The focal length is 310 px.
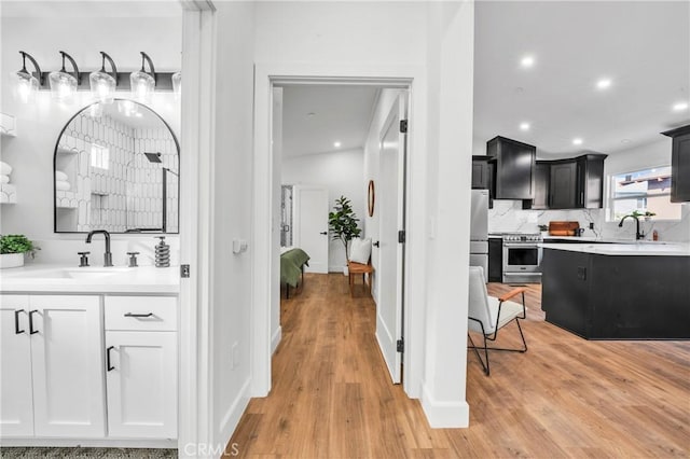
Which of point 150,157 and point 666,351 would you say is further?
point 666,351

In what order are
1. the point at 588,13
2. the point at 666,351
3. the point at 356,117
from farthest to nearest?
the point at 356,117 > the point at 666,351 > the point at 588,13

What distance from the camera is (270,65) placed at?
6.56 ft

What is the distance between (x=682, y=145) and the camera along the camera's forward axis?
4.09 meters

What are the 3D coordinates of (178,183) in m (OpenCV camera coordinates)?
(-1.10, -0.30, 2.04)

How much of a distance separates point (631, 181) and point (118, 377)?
297 inches

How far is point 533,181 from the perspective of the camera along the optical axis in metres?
5.90

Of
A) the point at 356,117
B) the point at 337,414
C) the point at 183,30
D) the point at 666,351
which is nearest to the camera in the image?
the point at 183,30

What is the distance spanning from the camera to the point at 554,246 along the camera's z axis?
11.4 ft

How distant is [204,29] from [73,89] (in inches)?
51.0

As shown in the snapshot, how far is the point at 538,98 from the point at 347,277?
4479 mm

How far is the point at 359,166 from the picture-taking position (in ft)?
23.6

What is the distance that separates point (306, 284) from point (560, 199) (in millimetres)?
5201

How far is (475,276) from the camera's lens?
2.31m

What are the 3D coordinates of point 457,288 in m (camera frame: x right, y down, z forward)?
(0.62, 0.33, 1.72)

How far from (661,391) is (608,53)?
8.89 feet

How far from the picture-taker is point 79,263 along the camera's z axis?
1972mm

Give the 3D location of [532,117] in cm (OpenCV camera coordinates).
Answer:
(263, -157, 436)

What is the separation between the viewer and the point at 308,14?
6.62 ft

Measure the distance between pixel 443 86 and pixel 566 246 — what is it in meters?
2.73

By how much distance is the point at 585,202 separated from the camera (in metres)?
5.90

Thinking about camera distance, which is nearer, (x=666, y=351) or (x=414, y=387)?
(x=414, y=387)

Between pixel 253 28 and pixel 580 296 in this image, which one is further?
pixel 580 296
